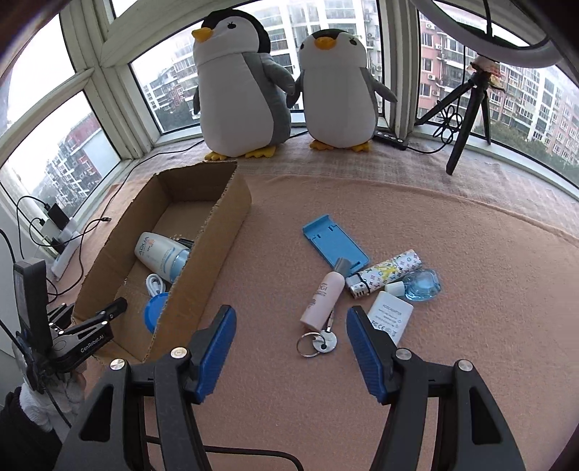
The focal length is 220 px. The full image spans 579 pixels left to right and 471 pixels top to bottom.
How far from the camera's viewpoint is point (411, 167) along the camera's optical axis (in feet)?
0.969

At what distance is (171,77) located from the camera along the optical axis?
15.33 inches

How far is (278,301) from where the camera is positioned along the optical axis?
0.692ft

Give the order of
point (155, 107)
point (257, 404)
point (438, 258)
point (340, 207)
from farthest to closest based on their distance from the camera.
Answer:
point (155, 107) → point (340, 207) → point (438, 258) → point (257, 404)

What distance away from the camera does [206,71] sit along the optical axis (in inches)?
10.26

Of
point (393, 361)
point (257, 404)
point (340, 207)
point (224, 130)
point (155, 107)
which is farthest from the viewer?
point (155, 107)

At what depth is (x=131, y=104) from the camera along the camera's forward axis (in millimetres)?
411

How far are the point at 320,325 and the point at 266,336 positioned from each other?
5.1cm

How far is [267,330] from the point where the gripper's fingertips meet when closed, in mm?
79

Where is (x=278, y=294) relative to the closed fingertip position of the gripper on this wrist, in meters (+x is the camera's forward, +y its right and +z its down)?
(0.086, -0.013, 0.006)

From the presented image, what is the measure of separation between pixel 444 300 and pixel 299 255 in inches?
6.29

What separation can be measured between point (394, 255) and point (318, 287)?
8.7cm

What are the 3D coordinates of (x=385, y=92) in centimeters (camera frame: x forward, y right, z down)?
(25.4, 14.4, -24.2)

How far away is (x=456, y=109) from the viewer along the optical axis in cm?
24.2

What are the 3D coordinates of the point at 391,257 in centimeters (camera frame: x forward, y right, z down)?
(21.6, 10.5, 0.6)

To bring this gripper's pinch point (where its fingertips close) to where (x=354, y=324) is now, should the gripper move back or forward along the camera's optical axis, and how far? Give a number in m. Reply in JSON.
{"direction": "back", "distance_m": 0.029}

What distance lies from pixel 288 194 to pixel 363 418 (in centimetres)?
27.1

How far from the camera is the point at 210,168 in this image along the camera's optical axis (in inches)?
10.51

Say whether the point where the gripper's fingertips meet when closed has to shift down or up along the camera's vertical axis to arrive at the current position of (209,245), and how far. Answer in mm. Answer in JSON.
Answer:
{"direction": "up", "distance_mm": 42}

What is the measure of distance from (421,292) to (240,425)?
19.9 centimetres

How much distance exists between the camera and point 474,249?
199mm

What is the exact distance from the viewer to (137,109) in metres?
0.433

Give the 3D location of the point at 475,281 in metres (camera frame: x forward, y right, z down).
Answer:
(0.178, 0.200, 0.032)

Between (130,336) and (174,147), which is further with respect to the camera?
(174,147)

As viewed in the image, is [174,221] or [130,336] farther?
[174,221]

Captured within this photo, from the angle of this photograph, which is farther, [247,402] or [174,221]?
[174,221]

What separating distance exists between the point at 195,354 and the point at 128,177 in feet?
2.074
